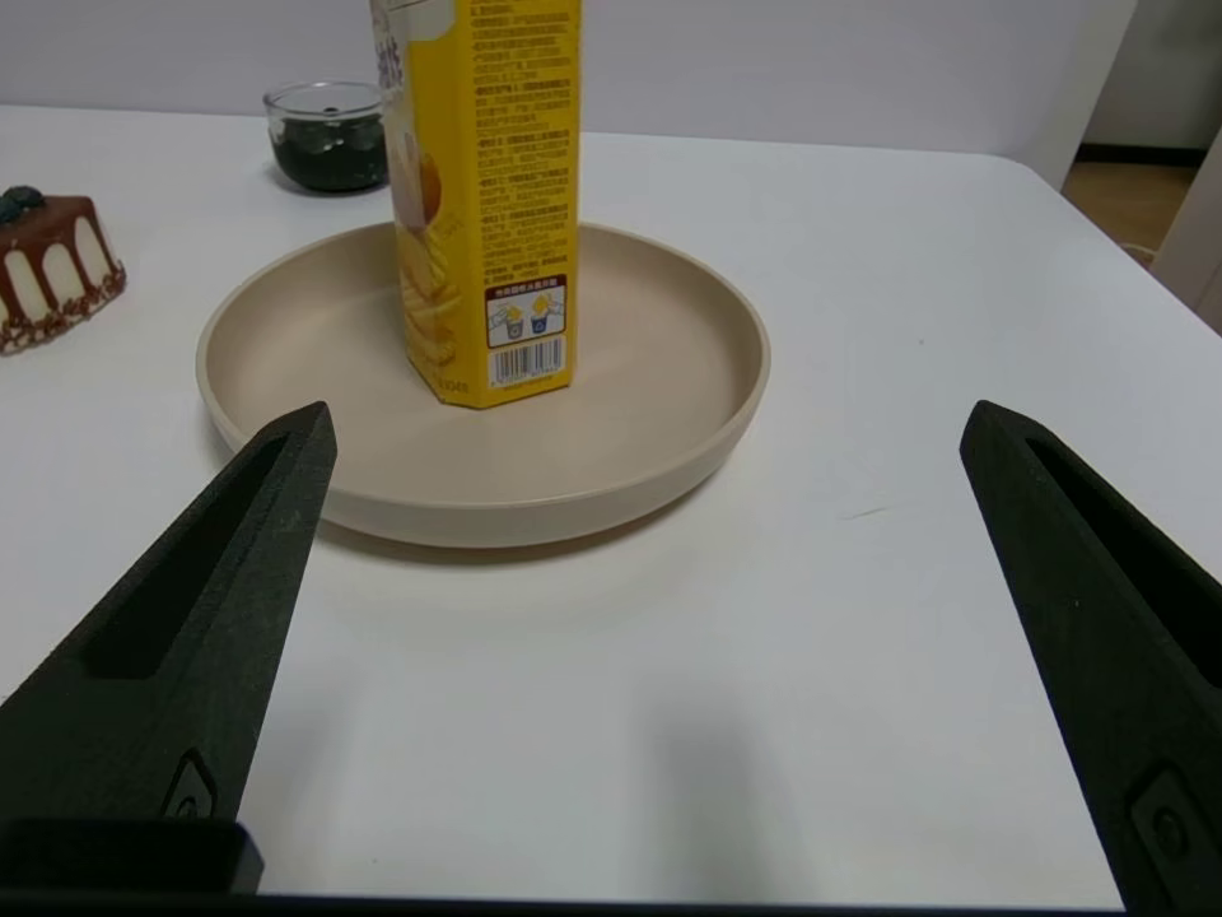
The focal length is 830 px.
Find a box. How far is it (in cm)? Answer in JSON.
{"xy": [486, 217], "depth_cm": 27.9}
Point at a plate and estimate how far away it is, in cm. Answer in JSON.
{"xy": [646, 419], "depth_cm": 32.7}
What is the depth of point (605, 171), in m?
0.579
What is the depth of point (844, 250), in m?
0.487
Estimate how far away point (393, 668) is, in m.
0.237
